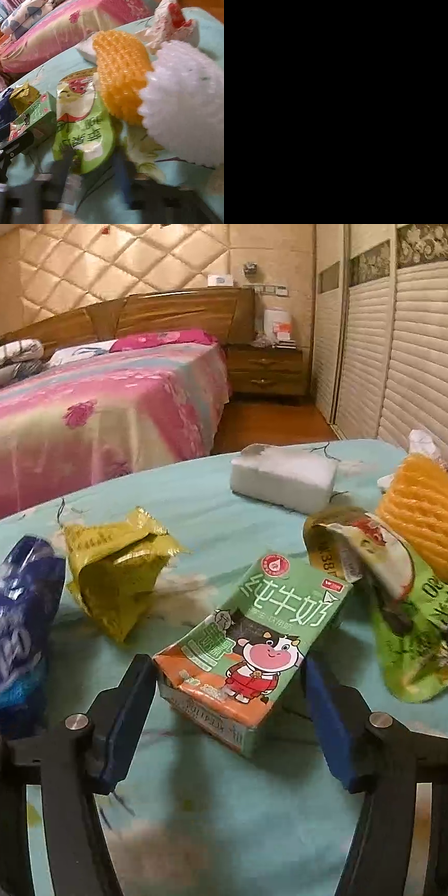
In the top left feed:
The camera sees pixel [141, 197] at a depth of 2.6in.
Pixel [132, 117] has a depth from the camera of 3.8in.
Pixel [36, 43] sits 28.6in from the camera.
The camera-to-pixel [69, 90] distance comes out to 4.9in.
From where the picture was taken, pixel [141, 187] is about 2.8in away.
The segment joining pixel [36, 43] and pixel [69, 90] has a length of 32.2in.
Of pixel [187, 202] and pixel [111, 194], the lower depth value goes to pixel [187, 202].
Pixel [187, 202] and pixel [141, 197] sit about 1.0in from each other.
